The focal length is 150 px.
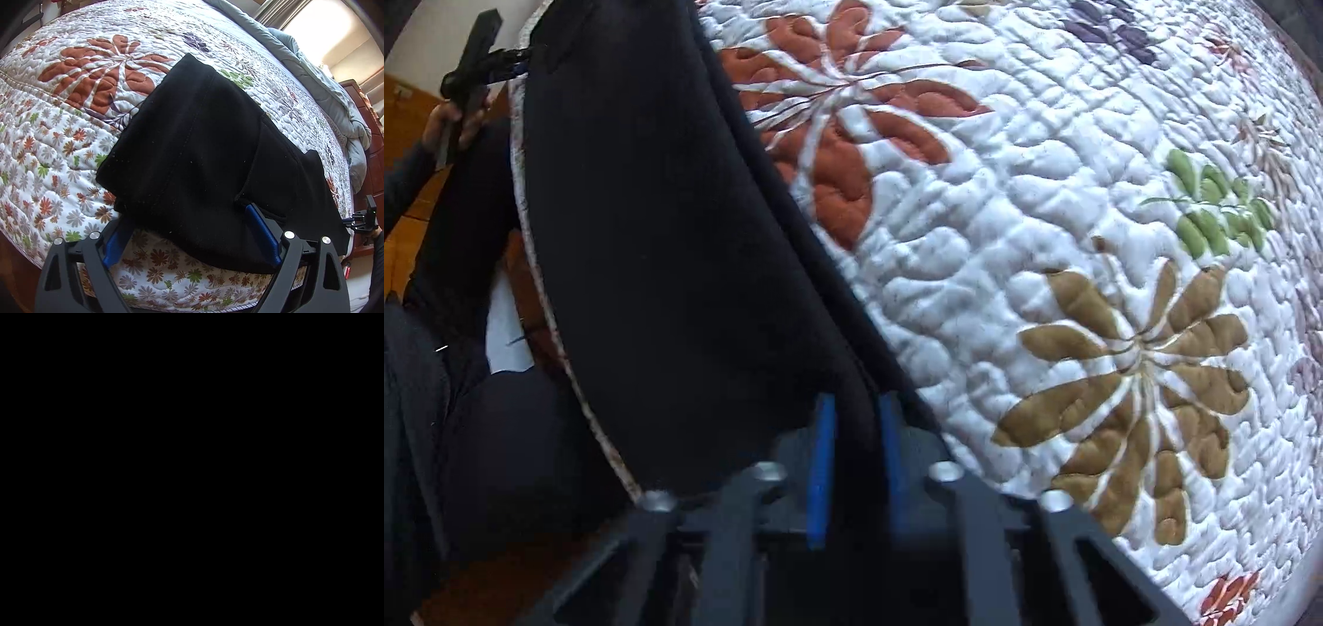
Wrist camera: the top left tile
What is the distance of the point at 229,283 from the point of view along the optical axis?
0.111 m

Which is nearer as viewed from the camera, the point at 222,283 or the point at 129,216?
the point at 129,216

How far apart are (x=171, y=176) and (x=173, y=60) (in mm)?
176

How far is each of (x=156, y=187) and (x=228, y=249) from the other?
7.6 cm

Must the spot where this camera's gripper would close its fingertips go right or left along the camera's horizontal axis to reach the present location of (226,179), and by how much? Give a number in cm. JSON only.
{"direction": "right", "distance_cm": 2.8}

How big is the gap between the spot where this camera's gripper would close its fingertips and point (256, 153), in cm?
7.6

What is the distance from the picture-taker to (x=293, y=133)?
259 millimetres

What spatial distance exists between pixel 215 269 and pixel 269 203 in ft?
0.279

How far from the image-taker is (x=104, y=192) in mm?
97

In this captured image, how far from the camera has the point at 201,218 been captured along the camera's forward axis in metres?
0.099

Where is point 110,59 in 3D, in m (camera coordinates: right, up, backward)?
(-0.103, 0.131, -0.130)

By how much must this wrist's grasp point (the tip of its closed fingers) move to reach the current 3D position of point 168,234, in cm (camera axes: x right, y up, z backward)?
(-1.7, -1.6, 3.4)

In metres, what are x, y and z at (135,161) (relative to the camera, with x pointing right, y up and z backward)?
(-0.032, 0.001, -0.080)

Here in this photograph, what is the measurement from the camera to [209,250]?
0.316 feet

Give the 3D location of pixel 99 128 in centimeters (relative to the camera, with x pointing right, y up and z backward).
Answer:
(-8.3, 3.1, -11.1)

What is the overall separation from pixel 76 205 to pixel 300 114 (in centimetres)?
51.6

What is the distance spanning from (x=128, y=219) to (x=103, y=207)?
0.084ft

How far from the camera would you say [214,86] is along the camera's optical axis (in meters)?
0.112

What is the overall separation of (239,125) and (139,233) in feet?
0.407

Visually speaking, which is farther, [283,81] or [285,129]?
[283,81]

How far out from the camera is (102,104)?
117mm

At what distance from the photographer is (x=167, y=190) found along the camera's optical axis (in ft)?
0.289

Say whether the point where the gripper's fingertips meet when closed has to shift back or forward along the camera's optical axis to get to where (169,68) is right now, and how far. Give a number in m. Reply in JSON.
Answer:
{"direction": "forward", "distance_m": 0.032}

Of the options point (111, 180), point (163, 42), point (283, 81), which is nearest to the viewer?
point (111, 180)

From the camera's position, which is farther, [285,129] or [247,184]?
[285,129]

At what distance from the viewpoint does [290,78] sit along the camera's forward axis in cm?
52.8

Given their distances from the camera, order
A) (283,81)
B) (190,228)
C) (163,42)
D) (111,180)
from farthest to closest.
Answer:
(283,81), (163,42), (190,228), (111,180)
